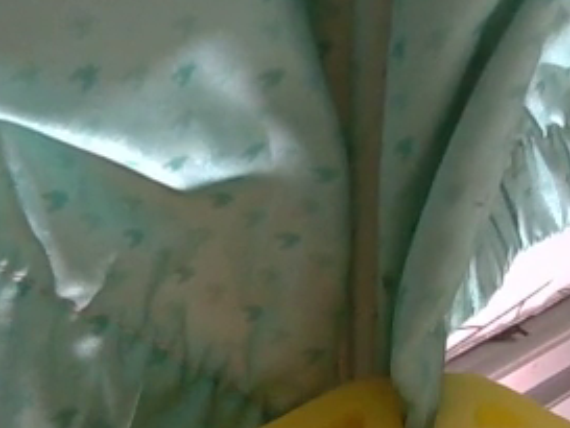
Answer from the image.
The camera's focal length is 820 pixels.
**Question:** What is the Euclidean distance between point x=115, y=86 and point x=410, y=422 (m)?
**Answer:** 0.068 metres

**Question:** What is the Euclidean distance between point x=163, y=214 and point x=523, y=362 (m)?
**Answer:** 0.133 metres

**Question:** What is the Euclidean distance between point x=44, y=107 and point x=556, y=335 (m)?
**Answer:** 0.161 metres

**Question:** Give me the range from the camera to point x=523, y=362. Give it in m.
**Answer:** 0.224 metres

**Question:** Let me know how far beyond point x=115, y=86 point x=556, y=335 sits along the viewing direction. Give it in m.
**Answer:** 0.105 metres

